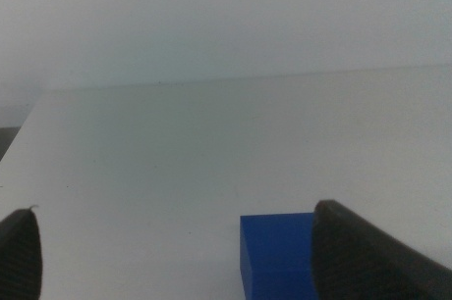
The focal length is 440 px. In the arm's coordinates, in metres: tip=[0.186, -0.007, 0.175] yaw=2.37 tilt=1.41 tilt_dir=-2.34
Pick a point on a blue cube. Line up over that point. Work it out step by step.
Blue cube: at (275, 234)
Going straight down, the gripper lands: below the image
Error right in the image ≈ 0.066 m
Error up in the image ≈ 0.124 m
Image right, in the arm's axes = (cos(yaw), sin(yaw)) = (cos(2.37), sin(2.37)) = (-0.717, 0.697)
Image up, in the arm's axes = (-sin(yaw), cos(yaw)) = (-0.697, -0.717)
Move = error right × image right + error up × image up = 0.066 × (-0.717, 0.697) + 0.124 × (-0.697, -0.717) = (-0.134, -0.043) m
Target = tip + move = (0.186, -0.007) + (-0.134, -0.043) = (0.052, -0.050) m
Length of the move = √((-0.134)² + (-0.043)²) = 0.141 m
Lined up already (within 0.02 m)? 0.141 ≥ 0.02, so no
